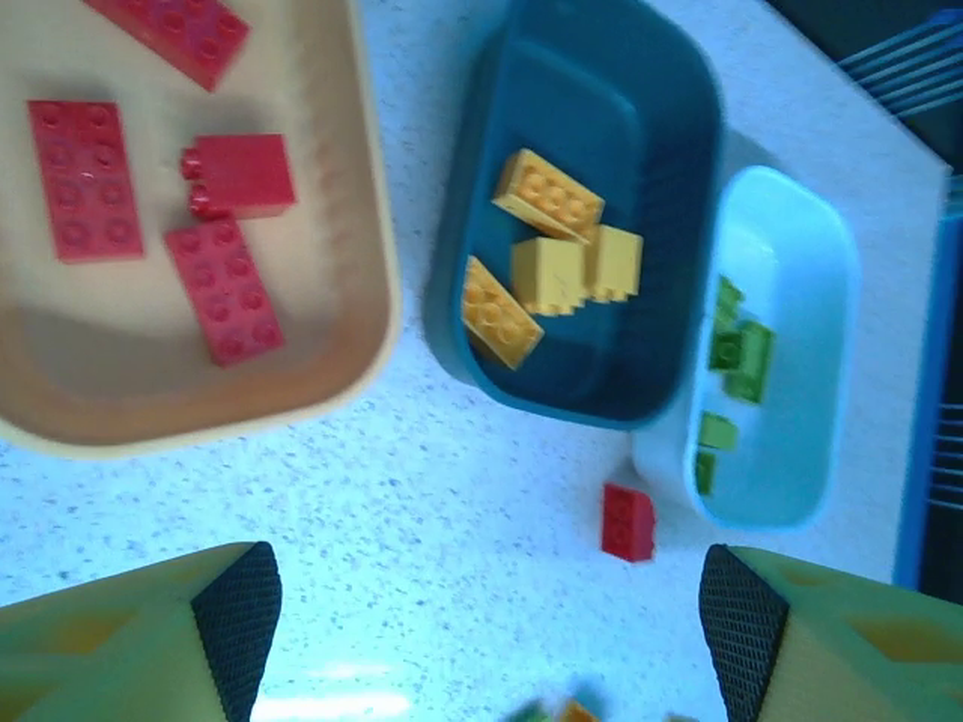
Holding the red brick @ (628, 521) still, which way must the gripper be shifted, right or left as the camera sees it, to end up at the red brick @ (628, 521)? right
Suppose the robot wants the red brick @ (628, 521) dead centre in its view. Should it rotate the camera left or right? right
